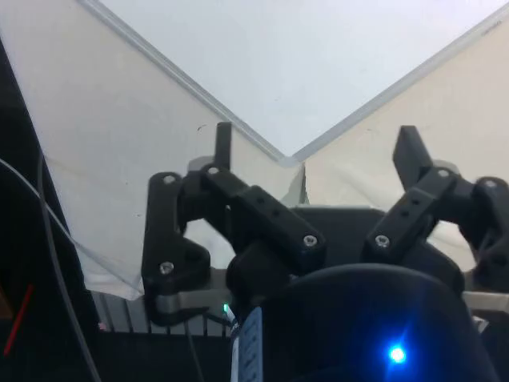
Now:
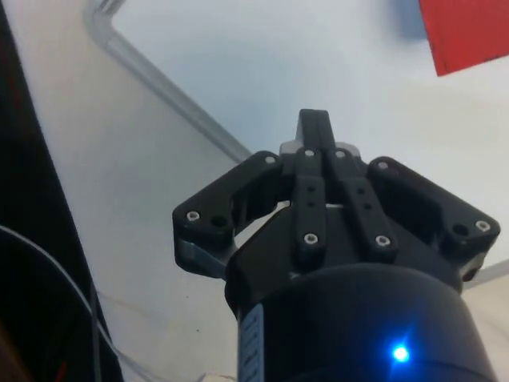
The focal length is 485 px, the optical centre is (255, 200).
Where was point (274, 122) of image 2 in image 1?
[170, 28]
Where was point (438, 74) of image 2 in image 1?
out of view
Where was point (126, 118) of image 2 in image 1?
[65, 32]
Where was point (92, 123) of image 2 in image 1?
[41, 38]
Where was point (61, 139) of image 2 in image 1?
[19, 53]
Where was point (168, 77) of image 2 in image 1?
out of view
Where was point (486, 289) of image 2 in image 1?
[337, 153]
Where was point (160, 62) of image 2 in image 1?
out of view
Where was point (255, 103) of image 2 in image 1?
[155, 14]
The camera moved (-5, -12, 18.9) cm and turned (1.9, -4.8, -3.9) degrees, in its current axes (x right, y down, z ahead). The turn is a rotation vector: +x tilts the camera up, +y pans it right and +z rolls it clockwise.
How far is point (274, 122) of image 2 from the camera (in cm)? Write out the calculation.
Match in image 1: (170, 28)
Lens distortion: small
Without the rotation = (170, 28) rotated by (-1.9, 4.8, 3.9) degrees = (223, 44)
Shift in y = 44 - 122 = -78 px
Pixels from centre = 44 - 200 = -156 px
Depth = (focal length × move down - pixels from centre × move ahead) / shift = (485 × (-12) - (-156) × 18.9) / (-78) = (-5820 - (-2948.4)) / (-78) = -2871.6 / (-78) = 36.8 cm
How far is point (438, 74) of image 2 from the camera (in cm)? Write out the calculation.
Match in image 1: out of view, so can't triangulate
Depth by eye ≈ 27.2 cm
